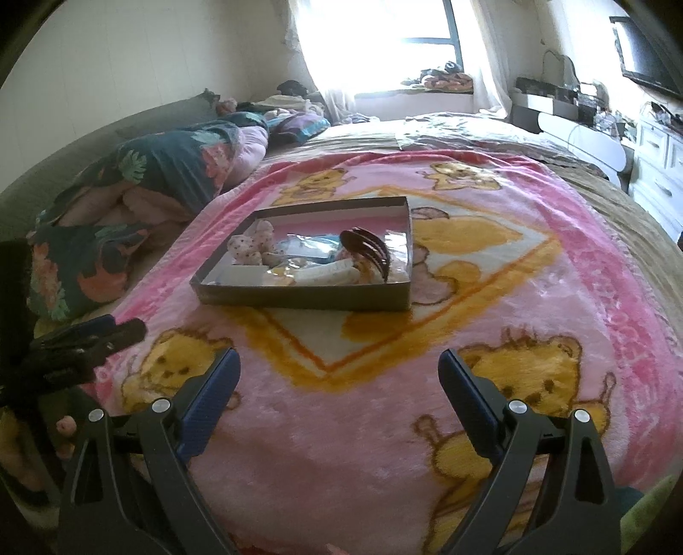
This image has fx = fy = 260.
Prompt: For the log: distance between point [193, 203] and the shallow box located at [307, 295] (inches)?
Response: about 20.4 inches

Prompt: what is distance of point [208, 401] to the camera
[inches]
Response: about 3.3 inches

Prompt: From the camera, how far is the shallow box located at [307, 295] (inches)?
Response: about 11.4 inches

